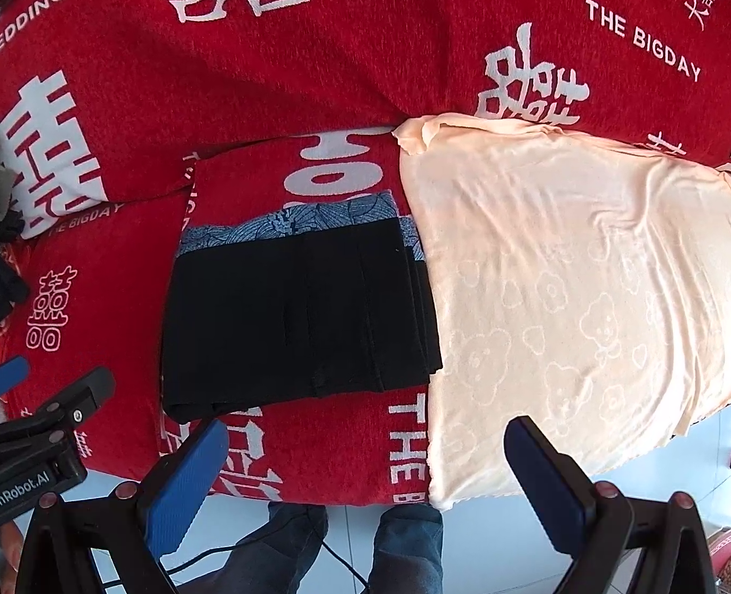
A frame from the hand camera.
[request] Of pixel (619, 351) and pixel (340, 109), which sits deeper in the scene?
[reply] Pixel (340, 109).
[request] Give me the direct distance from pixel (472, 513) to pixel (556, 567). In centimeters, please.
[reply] 38.0 centimeters.
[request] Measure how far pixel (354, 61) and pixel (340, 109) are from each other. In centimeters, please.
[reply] 7.9 centimeters.
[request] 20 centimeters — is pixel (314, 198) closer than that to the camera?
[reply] Nope.
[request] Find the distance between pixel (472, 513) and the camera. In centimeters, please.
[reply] 67.7 centimeters.
